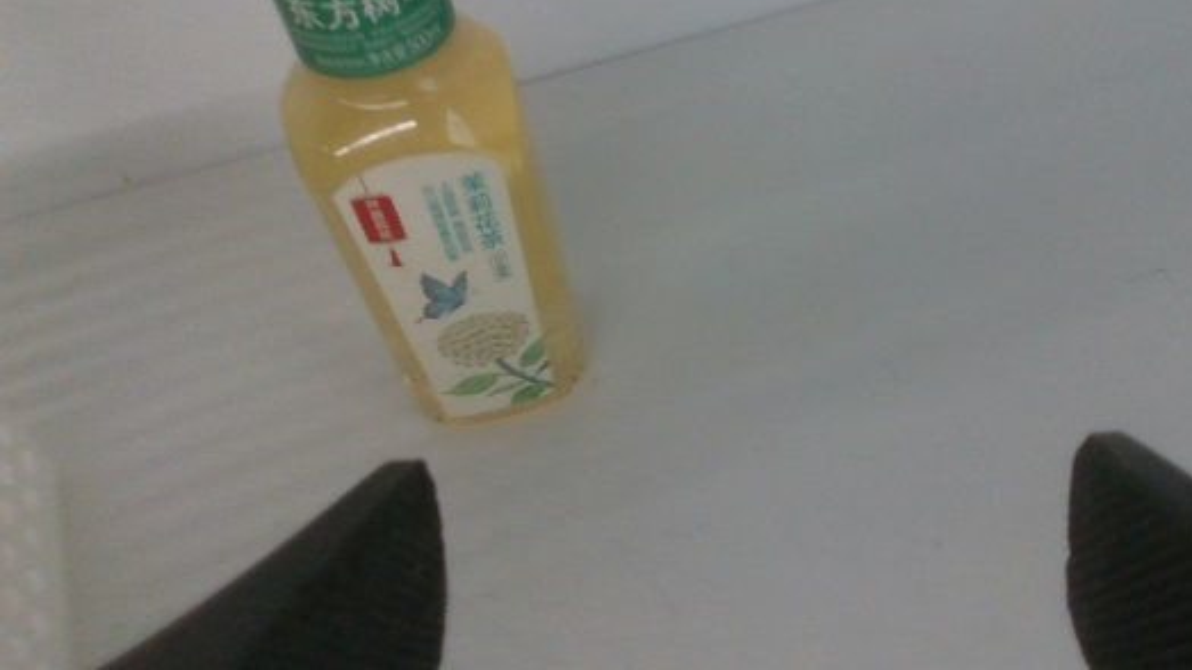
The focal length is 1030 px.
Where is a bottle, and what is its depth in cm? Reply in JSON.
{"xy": [406, 133], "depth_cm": 25.9}
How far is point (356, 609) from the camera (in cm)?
9.0
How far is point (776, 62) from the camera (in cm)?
47.9
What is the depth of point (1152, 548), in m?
0.098
